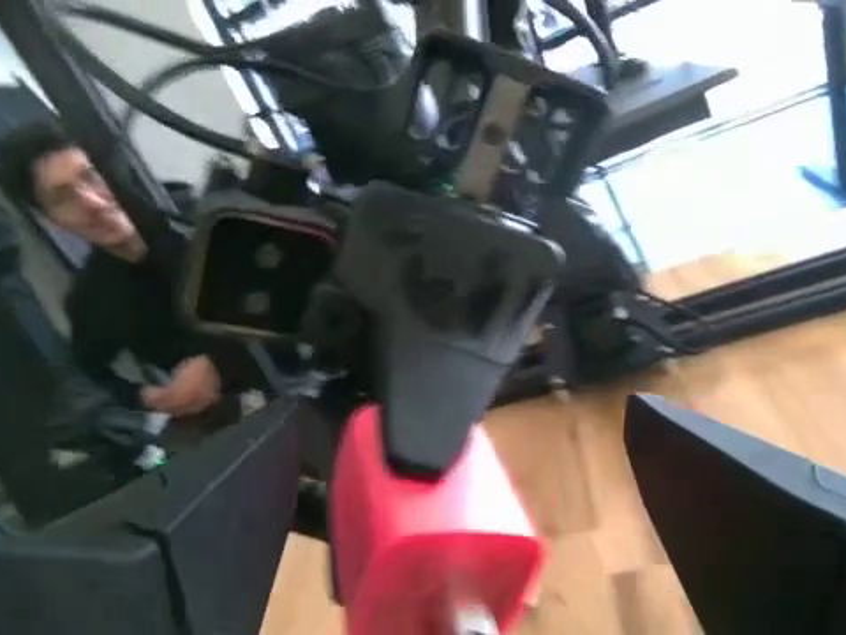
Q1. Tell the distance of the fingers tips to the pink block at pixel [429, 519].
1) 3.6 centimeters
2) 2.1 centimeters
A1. 2) 2.1 centimeters

